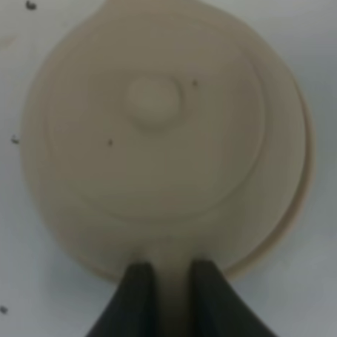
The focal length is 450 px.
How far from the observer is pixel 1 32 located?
0.654 feet

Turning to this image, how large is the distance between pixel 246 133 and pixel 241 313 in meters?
0.084

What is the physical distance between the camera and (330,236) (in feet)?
0.588

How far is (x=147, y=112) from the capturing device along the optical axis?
16.1cm

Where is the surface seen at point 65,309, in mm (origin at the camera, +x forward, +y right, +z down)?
(182, -42, 57)

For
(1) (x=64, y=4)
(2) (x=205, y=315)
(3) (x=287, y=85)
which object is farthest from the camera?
(1) (x=64, y=4)

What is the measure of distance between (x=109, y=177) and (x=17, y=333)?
79 millimetres

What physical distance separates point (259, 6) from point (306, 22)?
0.021 metres

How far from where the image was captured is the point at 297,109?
17.4 centimetres

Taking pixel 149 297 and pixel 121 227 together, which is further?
pixel 121 227

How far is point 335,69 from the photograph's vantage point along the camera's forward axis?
0.187 meters

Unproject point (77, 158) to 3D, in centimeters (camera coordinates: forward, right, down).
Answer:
(16.1, -3.3, -0.4)

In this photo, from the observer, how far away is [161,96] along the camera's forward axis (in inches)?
6.35

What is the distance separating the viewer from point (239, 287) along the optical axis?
0.579 ft

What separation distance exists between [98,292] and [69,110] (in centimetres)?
7.3

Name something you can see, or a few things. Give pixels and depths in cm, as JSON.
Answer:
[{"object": "teapot", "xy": [158, 132], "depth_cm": 16.0}]

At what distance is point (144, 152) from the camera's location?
0.158m
